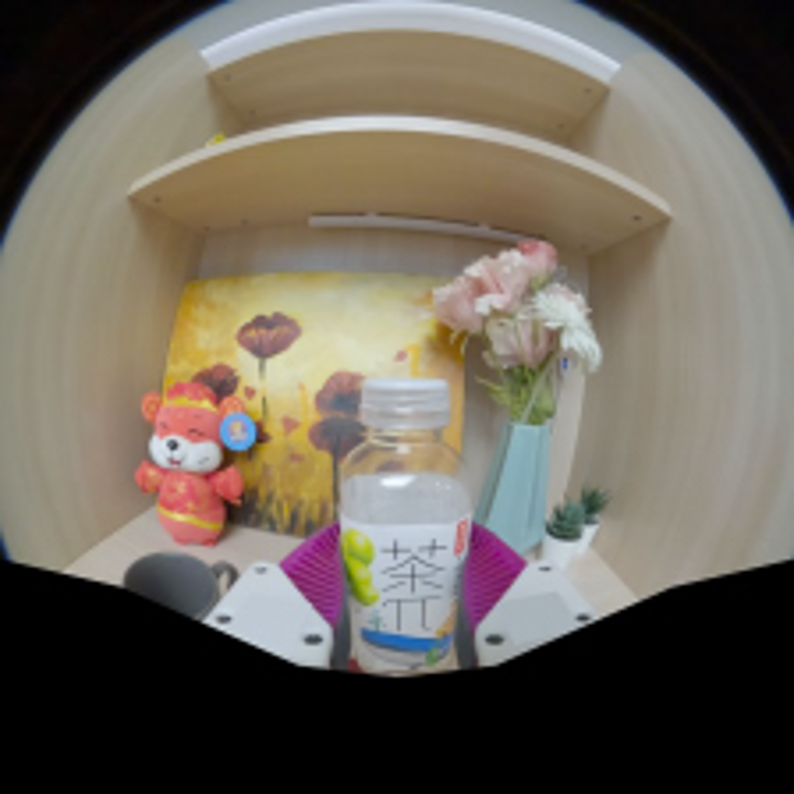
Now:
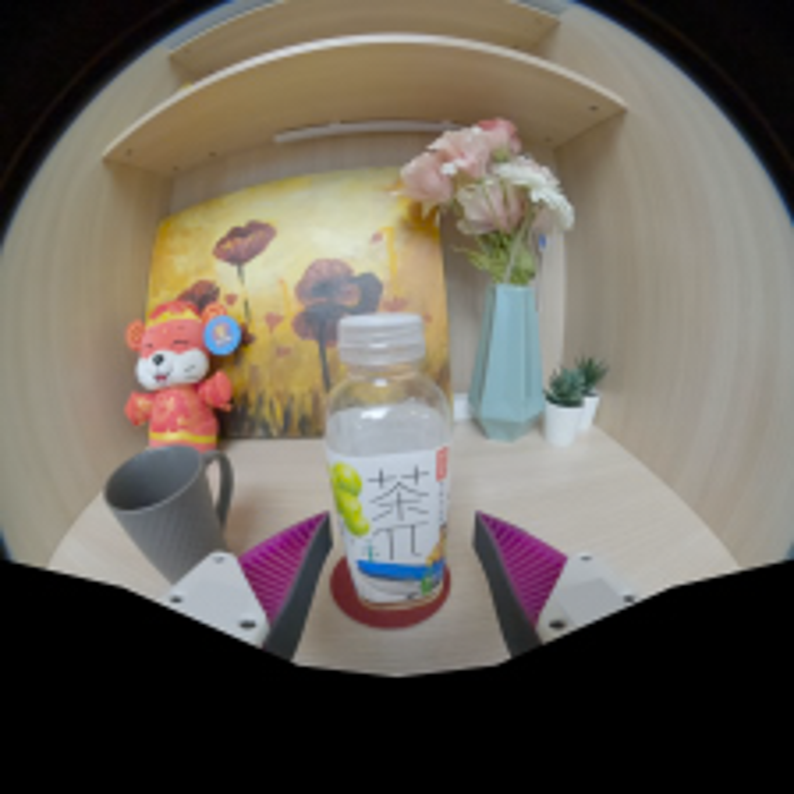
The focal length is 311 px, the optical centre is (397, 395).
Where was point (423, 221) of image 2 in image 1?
[450, 344]
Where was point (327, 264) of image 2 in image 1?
[349, 377]
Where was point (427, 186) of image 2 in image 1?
[458, 315]
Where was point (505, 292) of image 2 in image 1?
[521, 430]
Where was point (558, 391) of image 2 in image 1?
[558, 523]
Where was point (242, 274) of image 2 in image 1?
[264, 369]
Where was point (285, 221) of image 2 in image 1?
[311, 321]
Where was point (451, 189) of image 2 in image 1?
[482, 322]
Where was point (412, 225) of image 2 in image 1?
[438, 345]
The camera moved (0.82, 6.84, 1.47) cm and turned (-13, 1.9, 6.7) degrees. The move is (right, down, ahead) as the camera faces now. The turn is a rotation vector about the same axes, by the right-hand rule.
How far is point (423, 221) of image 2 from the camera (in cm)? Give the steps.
Same point in image 1: (450, 344)
Lens distortion: too large to triangulate
Depth by eye ~ 38.2 cm
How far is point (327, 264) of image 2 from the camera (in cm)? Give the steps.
Same point in image 1: (349, 377)
Lens distortion: too large to triangulate
Depth by eye ~ 38.8 cm
